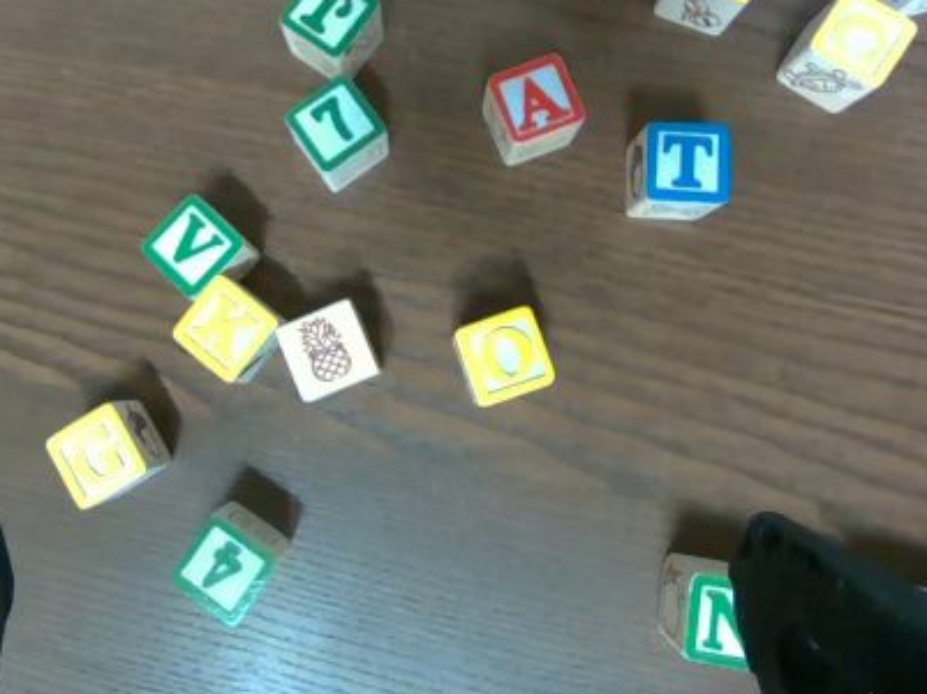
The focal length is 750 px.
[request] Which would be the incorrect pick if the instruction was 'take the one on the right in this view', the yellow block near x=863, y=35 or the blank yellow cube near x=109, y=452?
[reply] The blank yellow cube
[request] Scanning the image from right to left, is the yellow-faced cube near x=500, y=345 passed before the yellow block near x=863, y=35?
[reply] No
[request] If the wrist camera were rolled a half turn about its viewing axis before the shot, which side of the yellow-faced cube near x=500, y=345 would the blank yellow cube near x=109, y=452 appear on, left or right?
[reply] Right
